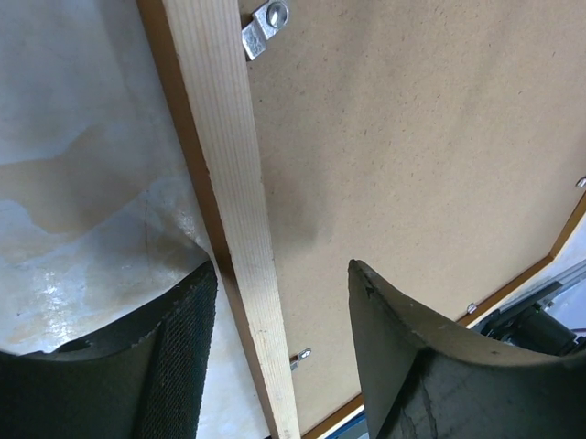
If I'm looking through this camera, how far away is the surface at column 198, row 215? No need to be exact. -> The depth is 132 millimeters.
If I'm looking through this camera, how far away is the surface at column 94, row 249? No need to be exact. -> The depth is 116 millimeters.
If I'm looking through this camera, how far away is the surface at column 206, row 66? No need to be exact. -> The depth is 93 millimeters.
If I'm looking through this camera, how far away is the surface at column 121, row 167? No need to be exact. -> The depth is 106 millimeters.
